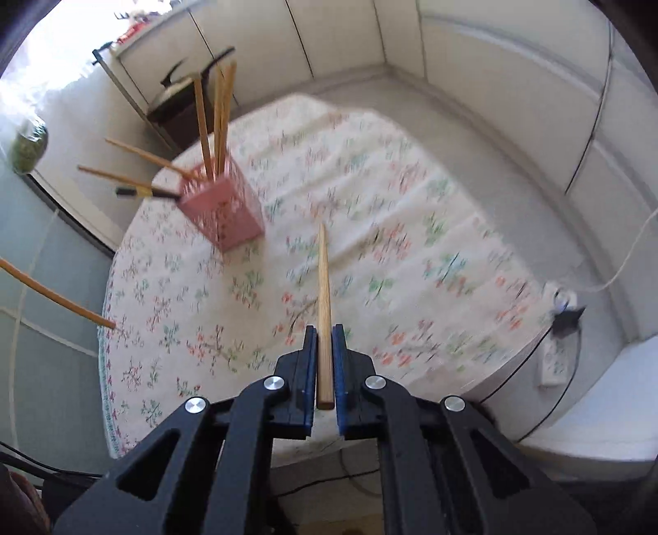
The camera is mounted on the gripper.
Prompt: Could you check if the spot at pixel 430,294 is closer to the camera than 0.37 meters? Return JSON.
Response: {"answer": true}

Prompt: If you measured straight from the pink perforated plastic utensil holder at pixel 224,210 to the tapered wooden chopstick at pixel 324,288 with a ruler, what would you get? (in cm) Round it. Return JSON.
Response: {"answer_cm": 18}

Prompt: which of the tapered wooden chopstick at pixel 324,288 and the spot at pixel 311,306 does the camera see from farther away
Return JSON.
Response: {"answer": "spot at pixel 311,306"}

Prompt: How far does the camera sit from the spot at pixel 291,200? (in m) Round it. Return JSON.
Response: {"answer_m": 0.33}

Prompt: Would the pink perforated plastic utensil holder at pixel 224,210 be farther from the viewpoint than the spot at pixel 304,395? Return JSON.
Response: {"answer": true}

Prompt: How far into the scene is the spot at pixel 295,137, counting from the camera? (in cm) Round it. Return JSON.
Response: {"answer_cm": 41}

